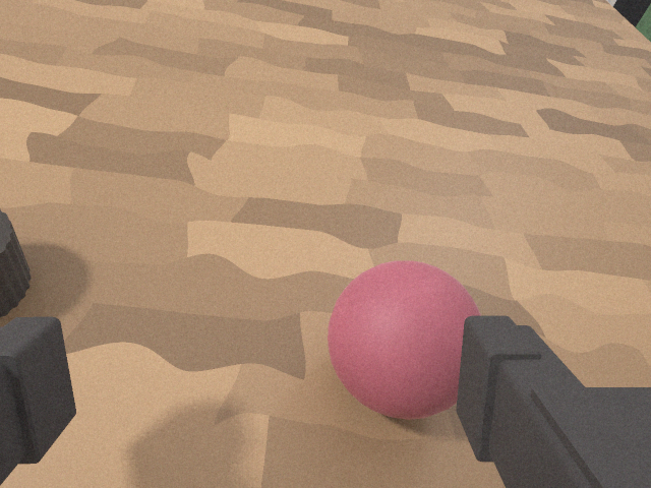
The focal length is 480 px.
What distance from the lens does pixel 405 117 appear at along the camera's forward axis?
25.7 centimetres

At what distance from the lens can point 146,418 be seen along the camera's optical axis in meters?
0.127

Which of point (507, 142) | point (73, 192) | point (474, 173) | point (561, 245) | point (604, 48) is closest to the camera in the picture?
point (73, 192)

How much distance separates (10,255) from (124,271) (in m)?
0.033

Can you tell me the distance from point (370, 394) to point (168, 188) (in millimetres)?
115

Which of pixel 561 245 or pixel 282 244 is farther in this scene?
pixel 561 245

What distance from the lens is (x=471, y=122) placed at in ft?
0.876

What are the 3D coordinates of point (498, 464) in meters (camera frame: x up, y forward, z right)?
(-0.038, 0.083, 0.030)

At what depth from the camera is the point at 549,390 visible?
7.1cm

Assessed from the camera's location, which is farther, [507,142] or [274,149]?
[507,142]

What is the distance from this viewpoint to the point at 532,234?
210 mm

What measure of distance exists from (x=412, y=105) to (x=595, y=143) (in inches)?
4.30

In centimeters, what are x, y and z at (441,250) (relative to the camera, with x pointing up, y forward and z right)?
(-0.3, 19.3, 4.6)

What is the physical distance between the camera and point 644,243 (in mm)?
221

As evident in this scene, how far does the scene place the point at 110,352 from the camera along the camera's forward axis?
0.138m

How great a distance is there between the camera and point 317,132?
23.2cm

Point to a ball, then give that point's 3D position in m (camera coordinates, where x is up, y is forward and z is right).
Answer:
[401, 339], at (-0.022, 0.114, 0.018)

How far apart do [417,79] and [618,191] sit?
0.415ft
